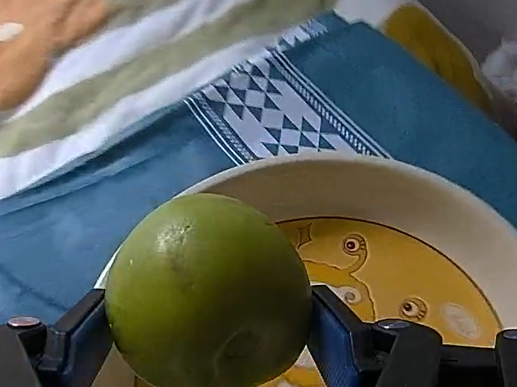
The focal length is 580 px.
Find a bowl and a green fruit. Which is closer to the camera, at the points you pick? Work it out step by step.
Bowl: at (492, 244), depth ≈ 23.3 cm
Green fruit: at (209, 299), depth ≈ 11.8 cm
Depths: 11.8 < 23.3
Closer to the camera: green fruit
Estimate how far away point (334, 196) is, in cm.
27.0
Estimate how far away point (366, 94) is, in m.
0.330
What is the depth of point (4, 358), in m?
0.092
